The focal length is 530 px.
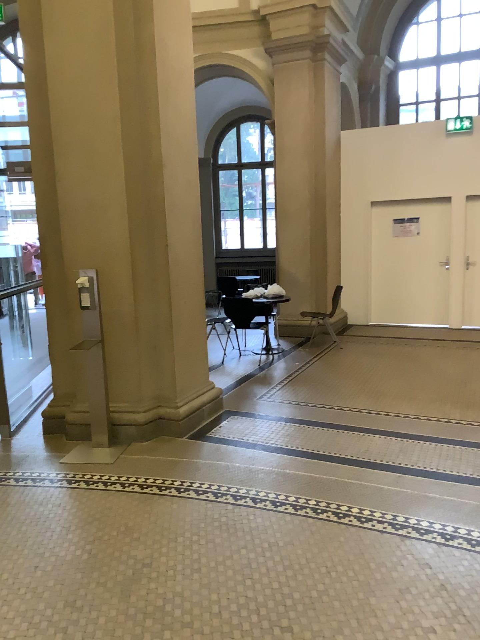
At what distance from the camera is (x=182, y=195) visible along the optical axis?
4.22 m

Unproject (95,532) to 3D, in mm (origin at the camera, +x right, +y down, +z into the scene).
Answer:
(-776, 1140, 2832)

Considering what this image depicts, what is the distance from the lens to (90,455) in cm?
384

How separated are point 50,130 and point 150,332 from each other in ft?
5.48

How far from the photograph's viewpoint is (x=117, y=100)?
386cm

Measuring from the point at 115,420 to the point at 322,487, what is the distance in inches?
68.6

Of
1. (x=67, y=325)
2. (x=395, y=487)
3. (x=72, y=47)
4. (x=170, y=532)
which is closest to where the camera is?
(x=170, y=532)

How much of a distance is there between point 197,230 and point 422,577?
3.04 metres

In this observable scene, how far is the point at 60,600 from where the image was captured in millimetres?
2324

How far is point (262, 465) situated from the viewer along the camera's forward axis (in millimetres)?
3598

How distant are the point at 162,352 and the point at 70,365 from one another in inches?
31.3

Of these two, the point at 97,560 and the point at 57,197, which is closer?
the point at 97,560

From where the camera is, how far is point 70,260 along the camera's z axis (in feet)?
13.3

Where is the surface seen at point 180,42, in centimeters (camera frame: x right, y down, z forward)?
(-47, -212, 410)

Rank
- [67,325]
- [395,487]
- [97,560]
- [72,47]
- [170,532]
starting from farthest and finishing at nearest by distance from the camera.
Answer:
1. [67,325]
2. [72,47]
3. [395,487]
4. [170,532]
5. [97,560]

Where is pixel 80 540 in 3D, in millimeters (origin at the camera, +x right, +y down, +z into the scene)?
(-837, 1154, 2770)

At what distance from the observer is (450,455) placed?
364cm

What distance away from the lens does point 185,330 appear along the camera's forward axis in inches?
171

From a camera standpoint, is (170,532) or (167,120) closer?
(170,532)

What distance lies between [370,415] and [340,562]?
6.73ft

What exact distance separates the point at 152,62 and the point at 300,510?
3.28m

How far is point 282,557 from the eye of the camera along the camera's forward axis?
2.56 meters
